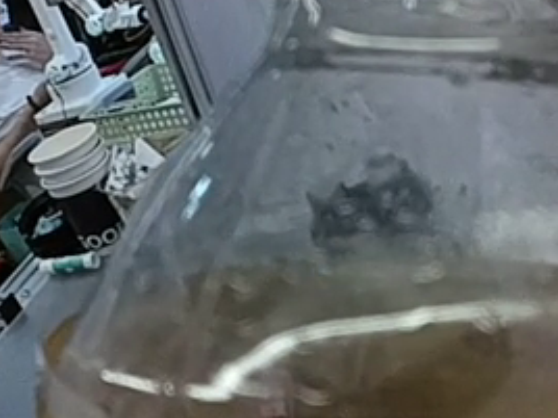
What's nearer the camera in this picture, the spot at (51, 115) or the spot at (51, 246)? spot at (51, 246)
The spot at (105, 146) is less than 200 centimetres from camera, true? Reply YES or NO. YES
Camera-wise, the spot at (3, 165) or the spot at (180, 46), which is closer? spot at (180, 46)
How far away from the viewer does the spot at (84, 1) sit? Measure in cm. Digits only. 129.2
For this image, determine the depth of the spot at (32, 308). Measure in cm. Digits only. 80.1
How far apart, point to point, are the spot at (51, 246) and the spot at (32, 308)? Measure in cm. Digits only. 9.7
dist the spot at (51, 115) to the spot at (3, 165)? Measure in cm. Digits only. 51.9
